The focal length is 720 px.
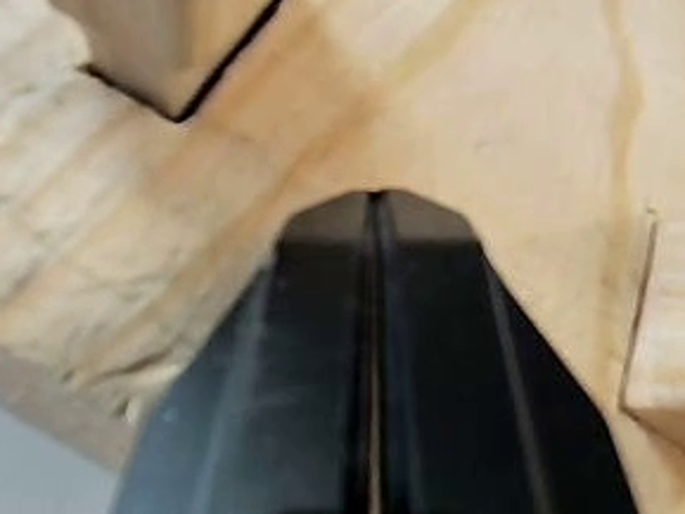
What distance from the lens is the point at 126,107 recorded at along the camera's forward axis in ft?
0.31

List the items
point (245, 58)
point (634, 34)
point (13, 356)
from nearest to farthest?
point (13, 356) < point (245, 58) < point (634, 34)

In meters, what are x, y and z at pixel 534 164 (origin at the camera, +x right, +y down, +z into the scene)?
(0.032, -0.016, 0.119)

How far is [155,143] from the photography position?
0.10m

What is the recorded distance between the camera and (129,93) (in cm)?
9.6

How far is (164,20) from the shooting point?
7.9 cm

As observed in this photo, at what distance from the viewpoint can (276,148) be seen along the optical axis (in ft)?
0.33

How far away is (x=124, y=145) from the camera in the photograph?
3.68 inches

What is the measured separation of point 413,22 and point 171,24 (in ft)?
0.18

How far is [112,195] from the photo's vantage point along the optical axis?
91 mm

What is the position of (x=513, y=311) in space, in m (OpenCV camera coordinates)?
(0.017, 0.005, 0.070)

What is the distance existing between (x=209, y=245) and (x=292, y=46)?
0.04 m

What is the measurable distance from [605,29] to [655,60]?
0.040 ft

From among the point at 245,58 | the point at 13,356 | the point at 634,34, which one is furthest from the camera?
the point at 634,34

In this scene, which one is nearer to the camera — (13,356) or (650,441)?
(13,356)

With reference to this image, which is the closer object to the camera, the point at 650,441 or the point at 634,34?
the point at 650,441

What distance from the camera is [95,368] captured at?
8.2 centimetres

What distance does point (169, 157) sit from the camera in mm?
95

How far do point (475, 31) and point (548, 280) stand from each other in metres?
0.05

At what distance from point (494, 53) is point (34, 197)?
8.0cm

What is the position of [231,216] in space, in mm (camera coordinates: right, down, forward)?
(-15, -5, 95)

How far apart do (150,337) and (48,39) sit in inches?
1.71
